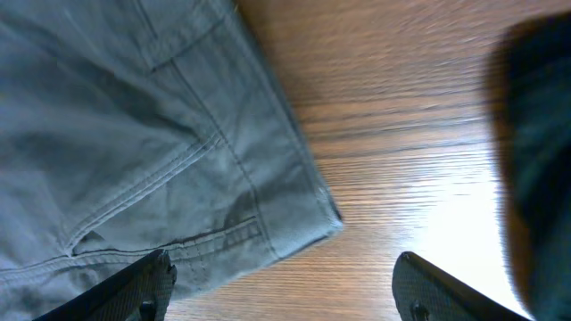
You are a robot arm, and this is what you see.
Which is closer to the gripper's fingertips, the dark garment at [540, 53] or the grey cloth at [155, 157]? -> the grey cloth
